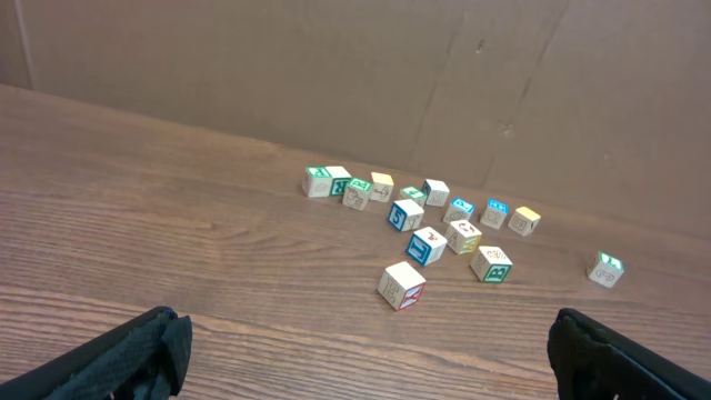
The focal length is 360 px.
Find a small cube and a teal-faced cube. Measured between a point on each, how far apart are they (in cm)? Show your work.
Small cube: at (401, 287), depth ≈ 33.5 cm
Teal-faced cube: at (359, 188), depth ≈ 47.9 cm
Offset across the image ≈ 10.4 cm
Depth offset = 47.9 − 33.5 = 14.4 cm
Straight-line distance = √(offset across the image² + depth offset²) = √(10.4² + 14.4²) = 17.8 cm
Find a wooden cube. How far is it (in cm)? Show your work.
Pixel: (428, 242)
Edge pixels: (412, 235), (439, 256)
Apparent size = √((439 − 412)² + (256 − 235)²) = 34 px
Real size ≈ 3.8 cm
Depth = focal length × real size / apparent size = 360 × 3.8 / 34 = 40.2 cm
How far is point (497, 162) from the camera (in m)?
0.646
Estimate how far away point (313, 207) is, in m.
0.471
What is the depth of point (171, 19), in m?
0.548
